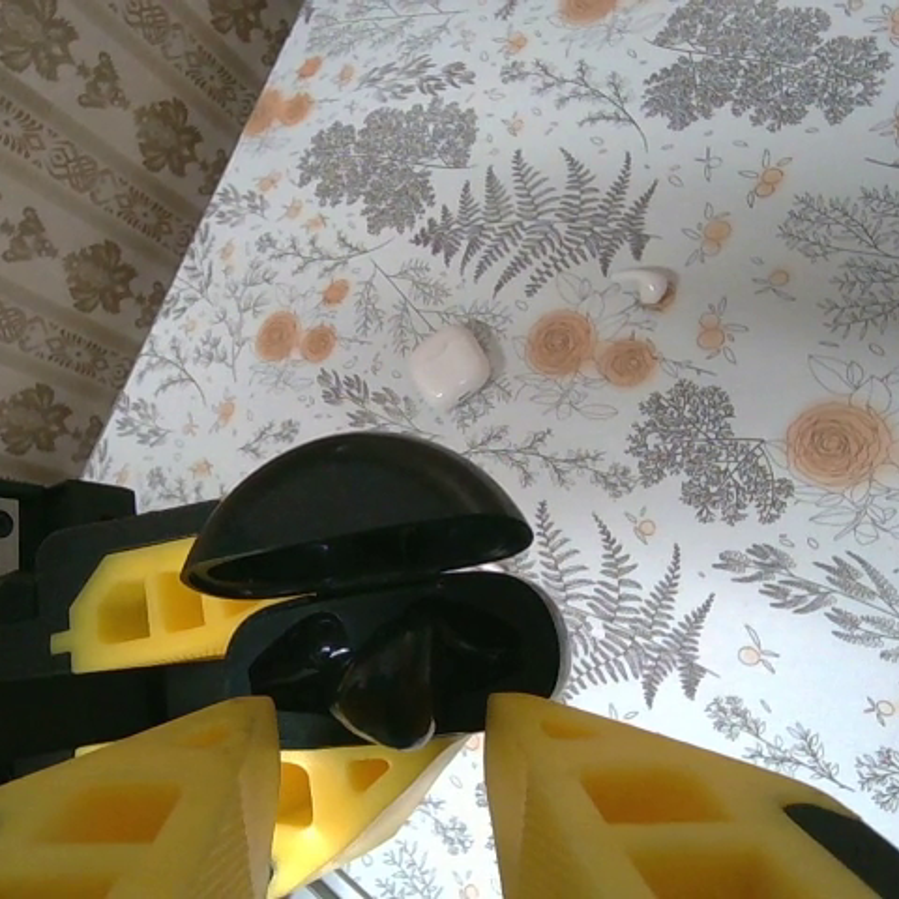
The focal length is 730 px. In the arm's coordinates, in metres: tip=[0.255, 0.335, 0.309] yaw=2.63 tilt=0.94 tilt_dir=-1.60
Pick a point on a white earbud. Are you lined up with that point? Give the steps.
White earbud: at (643, 289)
Spot straight below the gripper: (381, 727)
Error right in the image ≈ -0.004 m
Error up in the image ≈ 0.218 m
Image right, in the arm's axes = (cos(yaw), sin(yaw)) = (cos(2.63), sin(2.63)) = (-0.872, 0.490)
Image up, in the arm's axes = (-sin(yaw), cos(yaw)) = (-0.490, -0.872)
Move = error right × image right + error up × image up = -0.004 × (-0.872, 0.490) + 0.218 × (-0.490, -0.872) = (-0.103, -0.192) m
Target = tip + move = (0.255, 0.335) + (-0.103, -0.192) = (0.152, 0.143) m
Distance to move = √((-0.103)² + (-0.192)²) = 0.218 m
Lined up (within 0.02 m)? 0.218 ≥ 0.02, so no
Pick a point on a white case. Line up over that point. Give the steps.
White case: at (448, 362)
Spot straight below the gripper: (381, 727)
Error right in the image ≈ -0.116 m (measured in the arm's xy plane; from this camera angle, the point appears right of the landing spot)
Error up in the image ≈ 0.200 m
Image right, in the arm's axes = (cos(yaw), sin(yaw)) = (cos(2.63), sin(2.63)) = (-0.872, 0.490)
Image up, in the arm's axes = (-sin(yaw), cos(yaw)) = (-0.490, -0.872)
Move = error right × image right + error up × image up = -0.116 × (-0.872, 0.490) + 0.200 × (-0.490, -0.872) = (0.003, -0.231) m
Target = tip + move = (0.255, 0.335) + (0.003, -0.231) = (0.258, 0.104) m
Distance to move = √(0.003² + (-0.231)²) = 0.231 m
Lined up to begin with (within 0.02 m)? 0.231 ≥ 0.02, so no
